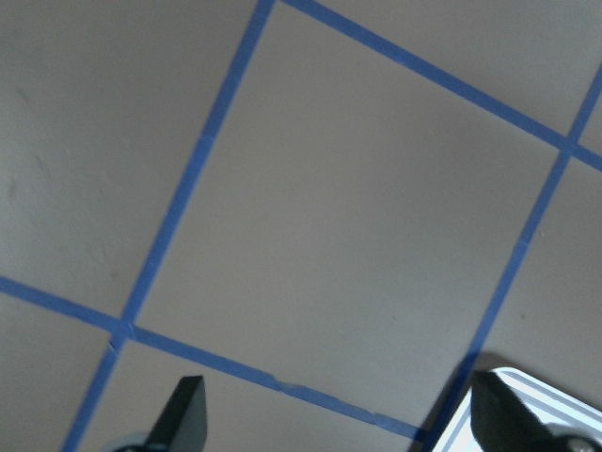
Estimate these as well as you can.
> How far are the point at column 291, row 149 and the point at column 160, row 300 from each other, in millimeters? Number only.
132
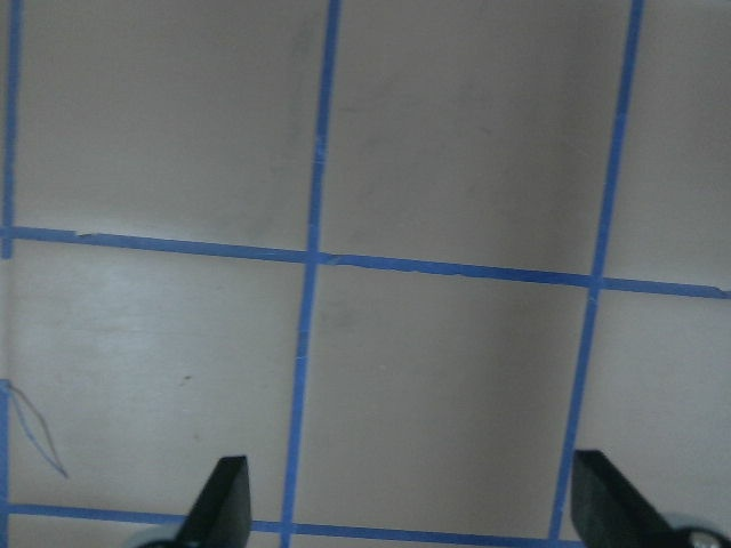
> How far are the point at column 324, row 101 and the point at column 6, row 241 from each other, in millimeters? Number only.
266
